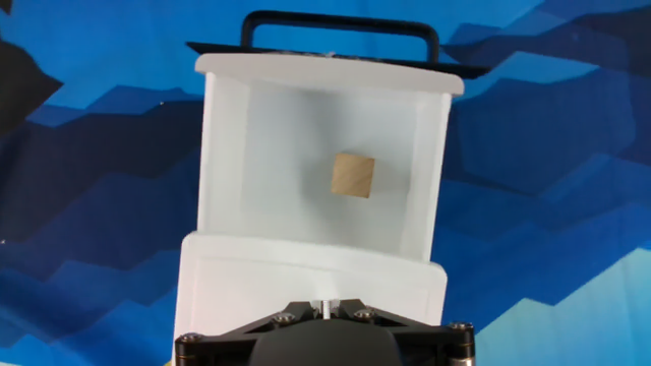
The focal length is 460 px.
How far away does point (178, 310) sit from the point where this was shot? 29.8 cm
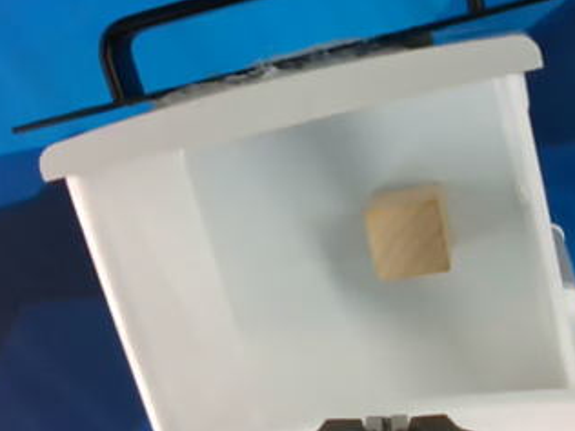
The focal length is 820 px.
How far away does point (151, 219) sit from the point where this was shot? 32.7 cm
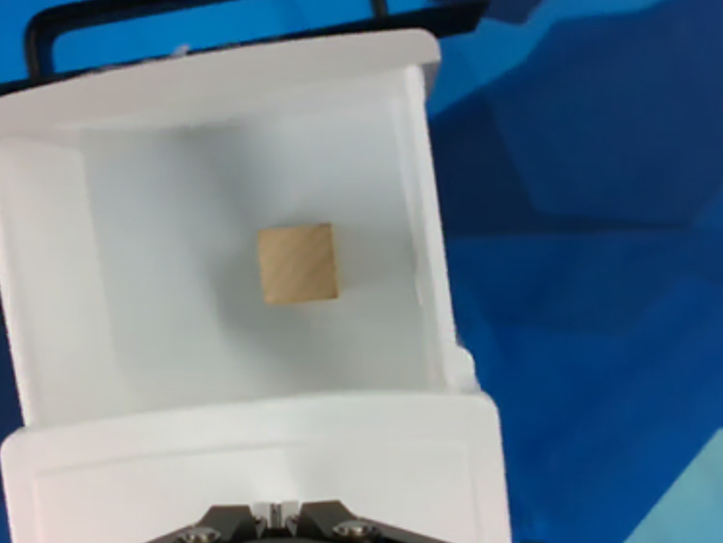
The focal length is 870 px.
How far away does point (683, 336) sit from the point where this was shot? 48.9 cm
